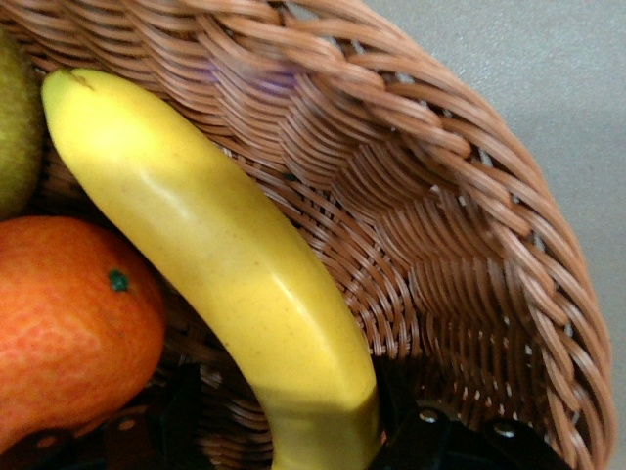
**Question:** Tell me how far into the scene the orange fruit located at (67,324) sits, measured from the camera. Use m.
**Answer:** 0.100

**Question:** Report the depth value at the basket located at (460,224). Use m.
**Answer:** 0.111

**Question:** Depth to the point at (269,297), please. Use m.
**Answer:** 0.107

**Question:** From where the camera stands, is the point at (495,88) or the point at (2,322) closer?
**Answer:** point at (2,322)

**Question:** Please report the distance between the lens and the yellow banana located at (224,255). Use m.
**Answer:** 0.105

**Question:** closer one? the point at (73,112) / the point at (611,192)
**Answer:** point at (73,112)

